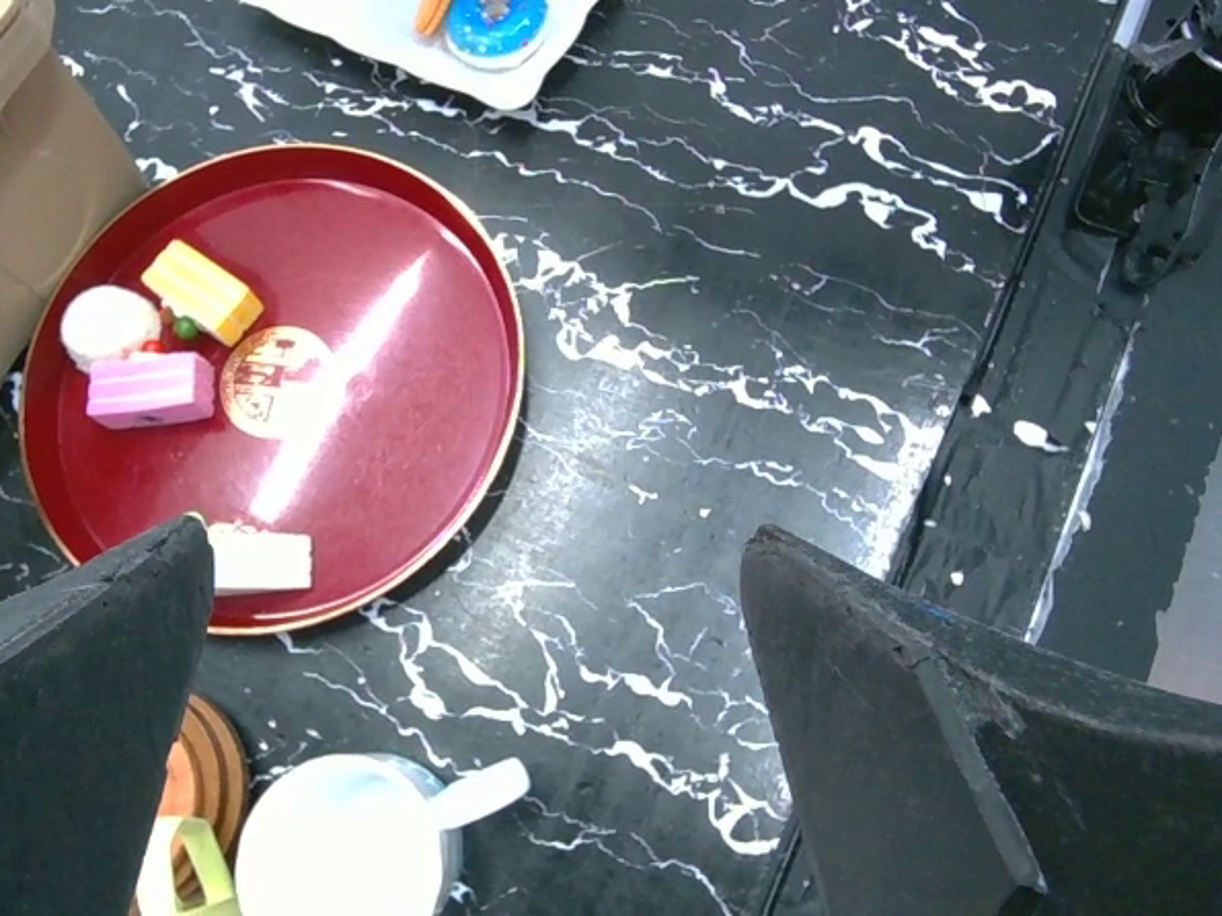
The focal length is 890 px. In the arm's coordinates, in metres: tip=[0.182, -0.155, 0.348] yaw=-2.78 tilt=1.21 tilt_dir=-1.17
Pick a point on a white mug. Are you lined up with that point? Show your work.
White mug: pixel (348, 849)
Where the gripper would land if it went straight down: (546, 674)
Gap right in the picture ~ -0.080 m
Gap up in the picture ~ -0.077 m
Picture right, in the arm's axes = (cos(yaw), sin(yaw)) = (cos(-2.78), sin(-2.78)) = (-0.935, -0.354)
Picture up, in the arm's axes = (-sin(yaw), cos(yaw)) = (0.354, -0.935)
Move = gap right * picture right + gap up * picture up = -0.080 * (-0.935, -0.354) + (-0.077) * (0.354, -0.935) = (0.048, 0.100) m
Target = tip + move = (0.182, -0.155) + (0.048, 0.100) = (0.230, -0.055) m
Distance to move = sqrt(0.048**2 + 0.100**2) = 0.111 m
Lined up (within 0.02 m)? 0.111 >= 0.02, so no
